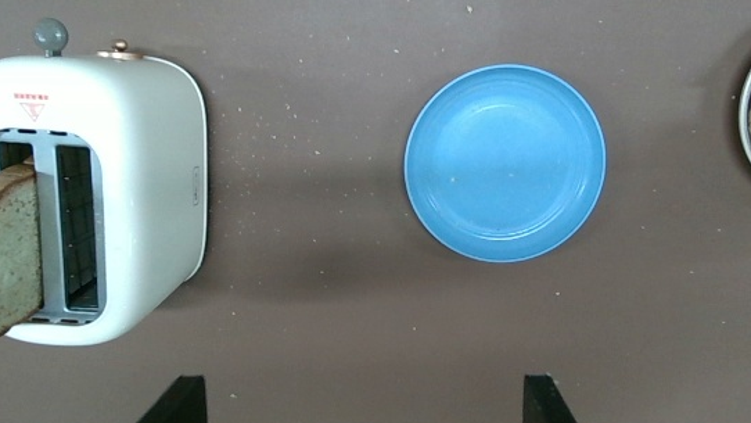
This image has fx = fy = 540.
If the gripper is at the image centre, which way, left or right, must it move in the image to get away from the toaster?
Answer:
right
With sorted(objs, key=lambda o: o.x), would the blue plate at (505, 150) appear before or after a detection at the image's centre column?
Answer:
after
